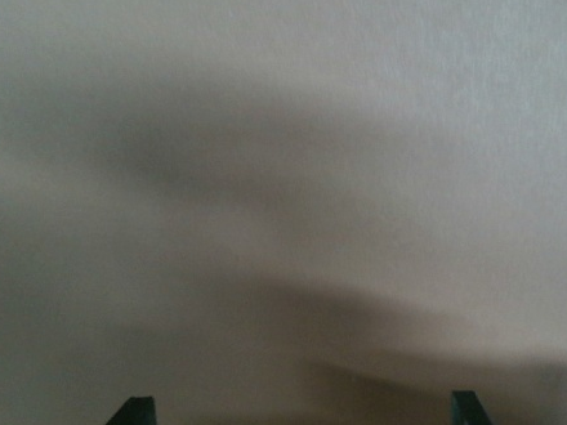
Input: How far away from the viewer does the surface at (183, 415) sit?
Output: 0.23 metres
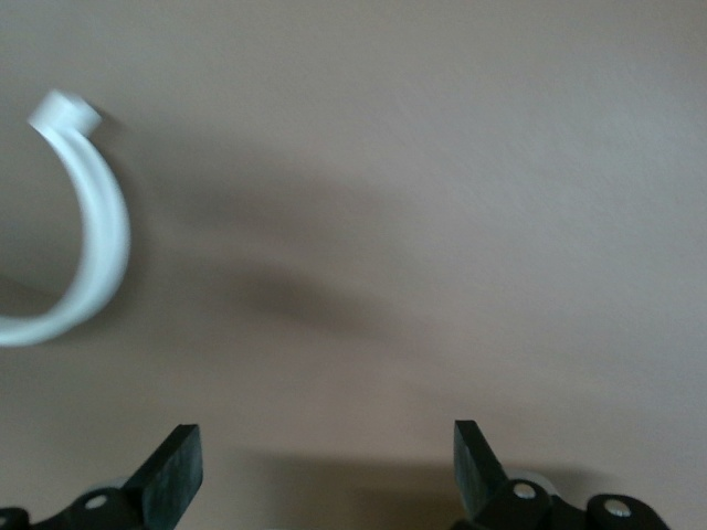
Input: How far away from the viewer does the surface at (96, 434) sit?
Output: 0.32 metres
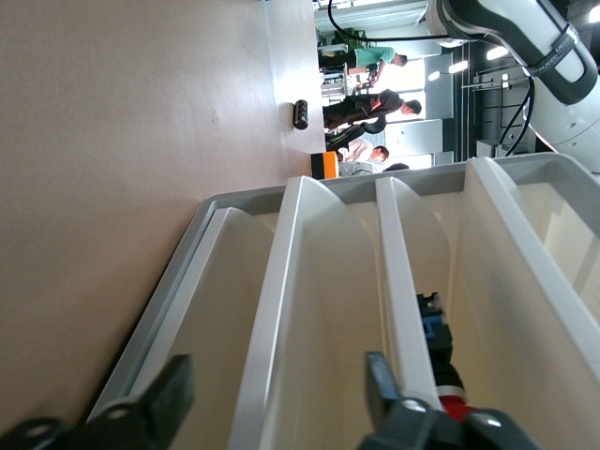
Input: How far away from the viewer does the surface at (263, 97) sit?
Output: 0.54 metres
